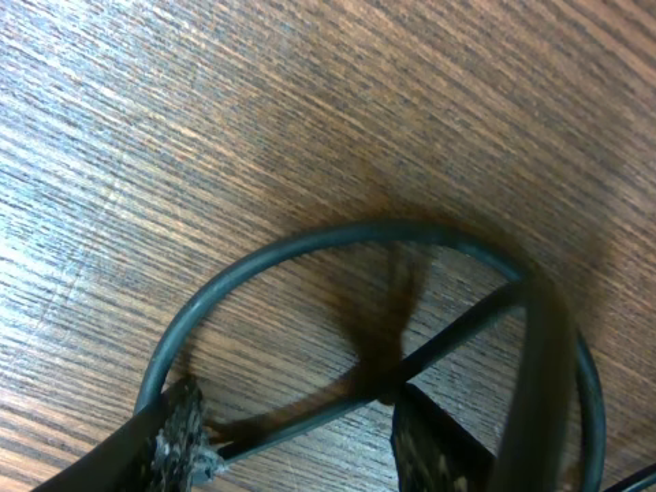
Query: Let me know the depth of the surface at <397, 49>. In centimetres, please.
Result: About 7.7 centimetres.
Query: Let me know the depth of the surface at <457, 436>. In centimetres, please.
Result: About 7.0 centimetres.
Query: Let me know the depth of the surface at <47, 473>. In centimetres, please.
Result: About 9.9 centimetres.
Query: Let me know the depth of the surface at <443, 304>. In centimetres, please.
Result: About 9.5 centimetres.
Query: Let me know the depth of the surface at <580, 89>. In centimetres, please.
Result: About 8.3 centimetres.
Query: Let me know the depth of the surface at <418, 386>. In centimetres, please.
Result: About 10.2 centimetres.
